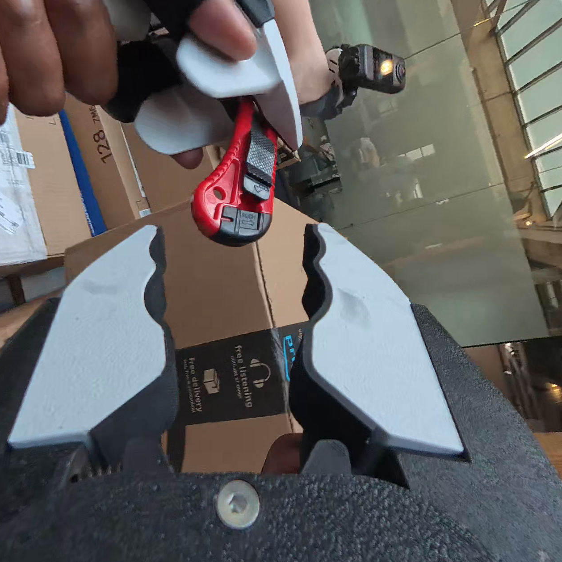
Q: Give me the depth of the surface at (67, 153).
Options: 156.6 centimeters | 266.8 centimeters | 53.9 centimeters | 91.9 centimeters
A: 53.9 centimeters
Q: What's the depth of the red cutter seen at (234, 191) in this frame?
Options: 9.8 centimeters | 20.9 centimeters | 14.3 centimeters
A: 14.3 centimeters
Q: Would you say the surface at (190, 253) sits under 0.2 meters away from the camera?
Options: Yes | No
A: No
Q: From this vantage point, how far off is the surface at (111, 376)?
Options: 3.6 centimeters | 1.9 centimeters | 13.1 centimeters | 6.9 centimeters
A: 6.9 centimeters
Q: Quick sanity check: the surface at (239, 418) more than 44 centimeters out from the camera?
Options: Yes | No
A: No
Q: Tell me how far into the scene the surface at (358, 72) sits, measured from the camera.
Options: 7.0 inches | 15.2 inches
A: 15.2 inches
